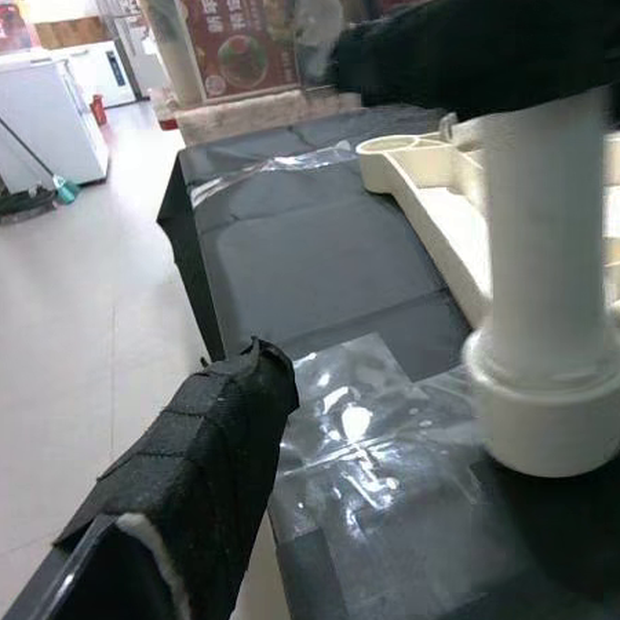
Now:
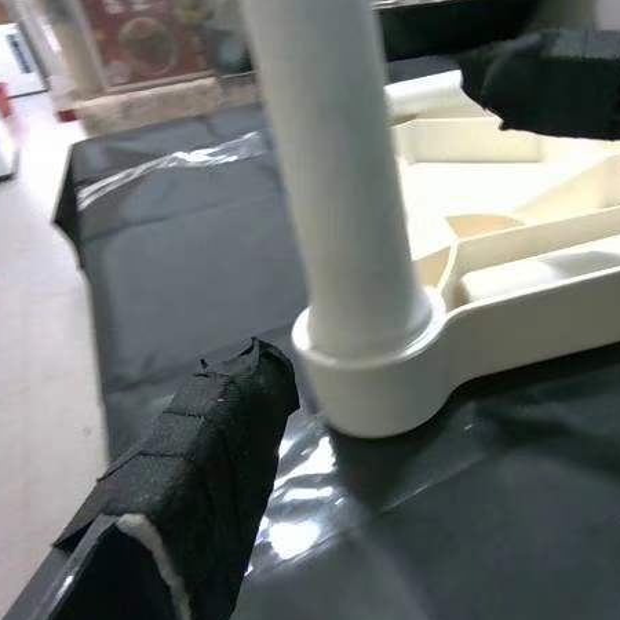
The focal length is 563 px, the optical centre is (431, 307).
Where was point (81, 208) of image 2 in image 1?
[195, 205]
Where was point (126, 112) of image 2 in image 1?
[219, 121]
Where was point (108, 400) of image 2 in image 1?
hidden
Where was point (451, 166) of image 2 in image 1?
hidden
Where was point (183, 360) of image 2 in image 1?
[297, 335]
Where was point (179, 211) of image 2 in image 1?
[281, 209]
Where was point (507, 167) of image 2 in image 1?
hidden
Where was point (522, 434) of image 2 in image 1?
hidden
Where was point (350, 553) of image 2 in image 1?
[456, 494]
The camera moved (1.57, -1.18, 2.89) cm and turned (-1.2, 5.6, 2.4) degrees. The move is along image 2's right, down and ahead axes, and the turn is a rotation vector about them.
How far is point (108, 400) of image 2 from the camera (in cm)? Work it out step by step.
Match in image 1: hidden, so can't triangulate
Depth by eye ≈ 23.9 cm
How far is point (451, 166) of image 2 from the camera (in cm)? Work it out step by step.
Match in image 1: hidden, so can't triangulate
Depth by eye ≈ 42.3 cm
